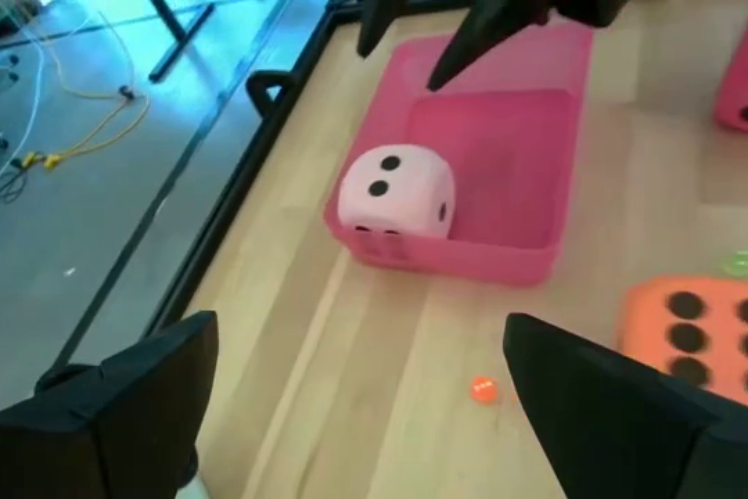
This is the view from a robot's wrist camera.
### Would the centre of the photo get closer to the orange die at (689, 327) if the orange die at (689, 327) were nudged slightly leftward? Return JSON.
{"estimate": "yes"}

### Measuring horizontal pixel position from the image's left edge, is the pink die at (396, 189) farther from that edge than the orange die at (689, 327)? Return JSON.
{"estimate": "no"}

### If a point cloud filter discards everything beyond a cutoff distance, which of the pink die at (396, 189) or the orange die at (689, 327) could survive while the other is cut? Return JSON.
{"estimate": "the orange die"}

